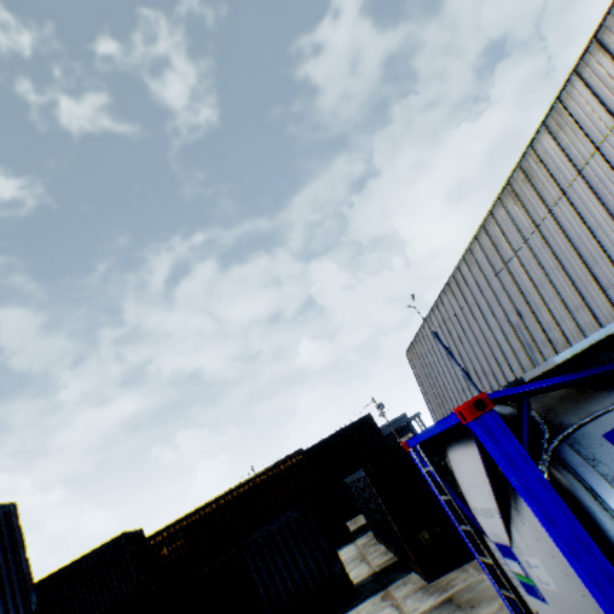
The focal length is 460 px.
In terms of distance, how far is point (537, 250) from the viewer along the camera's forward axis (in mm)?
24955

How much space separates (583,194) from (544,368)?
1971cm

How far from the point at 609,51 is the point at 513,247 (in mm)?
11568

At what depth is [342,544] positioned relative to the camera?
29432 mm

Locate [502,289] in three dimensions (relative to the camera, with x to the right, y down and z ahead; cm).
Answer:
(1183, -127, 2981)

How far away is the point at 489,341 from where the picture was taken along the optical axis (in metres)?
33.9

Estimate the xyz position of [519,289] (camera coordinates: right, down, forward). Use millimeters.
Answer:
(11968, -1188, 27811)

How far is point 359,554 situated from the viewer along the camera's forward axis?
2249cm

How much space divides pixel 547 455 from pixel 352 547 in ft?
81.7

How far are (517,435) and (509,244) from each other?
84.4ft

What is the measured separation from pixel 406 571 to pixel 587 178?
16702mm

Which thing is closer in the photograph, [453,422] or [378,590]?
[453,422]

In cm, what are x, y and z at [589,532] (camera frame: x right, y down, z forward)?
(196, 157, 364)

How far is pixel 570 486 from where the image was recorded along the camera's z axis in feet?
12.3

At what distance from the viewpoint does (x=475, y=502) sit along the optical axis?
506 centimetres

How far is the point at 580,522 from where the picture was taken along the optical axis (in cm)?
367

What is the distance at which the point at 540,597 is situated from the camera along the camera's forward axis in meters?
4.57

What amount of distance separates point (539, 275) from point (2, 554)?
84.0 ft

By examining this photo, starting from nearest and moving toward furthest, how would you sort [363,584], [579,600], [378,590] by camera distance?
[579,600]
[378,590]
[363,584]

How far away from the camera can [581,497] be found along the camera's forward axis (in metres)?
3.68

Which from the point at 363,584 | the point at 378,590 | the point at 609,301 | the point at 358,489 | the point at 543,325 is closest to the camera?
the point at 378,590

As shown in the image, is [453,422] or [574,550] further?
[453,422]

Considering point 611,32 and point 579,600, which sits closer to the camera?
point 579,600
